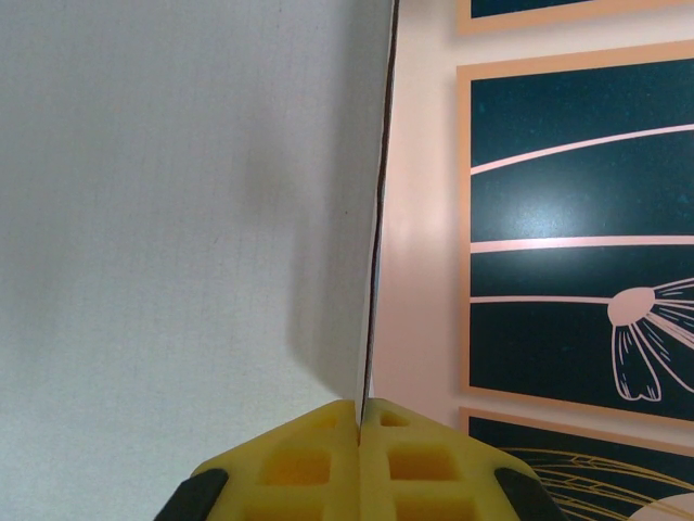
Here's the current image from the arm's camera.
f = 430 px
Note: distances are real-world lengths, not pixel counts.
Now find how far the point at x=527, y=338 is from the point at x=410, y=307. Roughly is fine. Answer: 0.12 meters
i need the depth for the point at x=493, y=34
Roughly is fine. Answer: 0.32 meters
Determine the additional camera distance of the point at x=565, y=292 over the point at x=66, y=41. Roughly is fine. Answer: 0.23 meters
Tell me how far into the scene the point at x=170, y=105 sits, measured from the camera. Roughly is fine. Answer: 0.20 meters
I'm trying to tell which is farther from the camera, the point at x=75, y=313 or the point at x=410, y=307. Answer: the point at x=410, y=307
Next, the distance between the point at x=66, y=41 and the point at x=75, y=313. Roughly is fine. Answer: 0.10 meters
